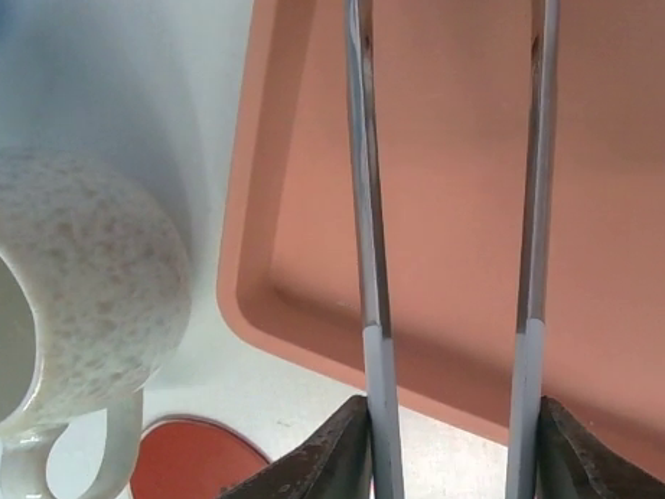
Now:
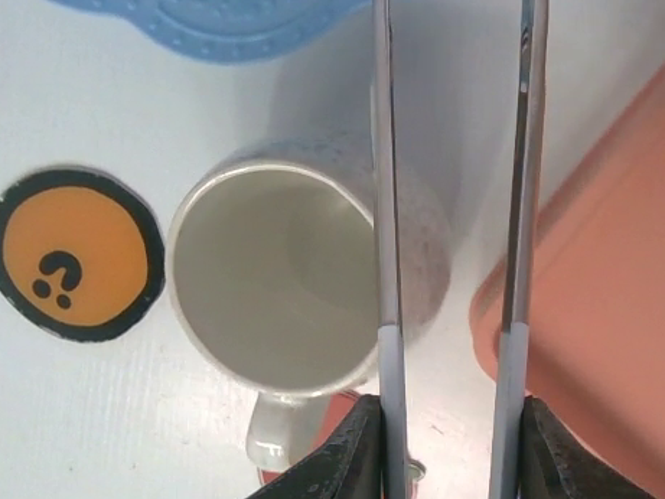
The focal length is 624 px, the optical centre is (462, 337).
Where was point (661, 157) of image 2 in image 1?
[324, 39]
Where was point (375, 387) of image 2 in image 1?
[164, 401]
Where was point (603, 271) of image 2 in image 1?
[334, 188]
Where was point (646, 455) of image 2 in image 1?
[477, 369]
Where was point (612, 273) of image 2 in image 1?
[344, 186]
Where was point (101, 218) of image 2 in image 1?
out of view
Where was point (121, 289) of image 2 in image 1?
out of view
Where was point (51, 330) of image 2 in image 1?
out of view
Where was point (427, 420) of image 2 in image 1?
[270, 419]
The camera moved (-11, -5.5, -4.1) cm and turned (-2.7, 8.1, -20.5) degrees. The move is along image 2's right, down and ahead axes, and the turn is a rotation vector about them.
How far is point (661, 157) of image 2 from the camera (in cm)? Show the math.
In image 1: (324, 39)
Lens distortion: small
Without the rotation = (324, 39) rotated by (2.7, -8.1, 20.5) degrees = (352, -55)
Shift in x = 352 - 661 = -309 px
Pixels from centre = 352 - 462 = -110 px
Depth = (focal length * move right - pixels from centre * move ahead) / shift = (624 * (-11) - (-110) * (-4.1)) / (-309) = (-6864 - 451) / (-309) = -7315 / (-309) = 23.7 cm
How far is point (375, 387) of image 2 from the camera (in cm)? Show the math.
In image 1: (164, 401)
Lens distortion: small
Without the rotation = (164, 401) rotated by (2.7, -8.1, 20.5) degrees = (50, 242)
Shift in x = 50 - 375 = -325 px
Pixels from centre = 50 - 462 = -412 px
Depth = (focal length * move right - pixels from centre * move ahead) / shift = (624 * (-11) - (-412) * (-4.1)) / (-325) = (-6864 - 1689.2) / (-325) = -8553.2 / (-325) = 26.3 cm
